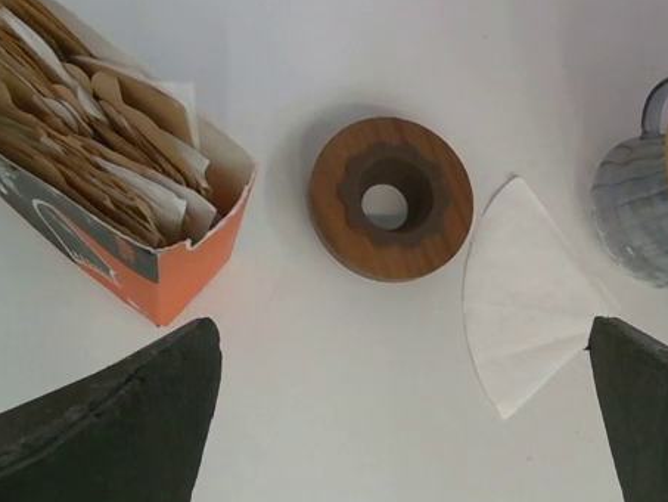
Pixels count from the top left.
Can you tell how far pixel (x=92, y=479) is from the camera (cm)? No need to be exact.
9 centimeters, roughly.
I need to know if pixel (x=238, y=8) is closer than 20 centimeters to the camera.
No.
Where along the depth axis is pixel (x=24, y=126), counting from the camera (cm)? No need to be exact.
About 27 centimeters.
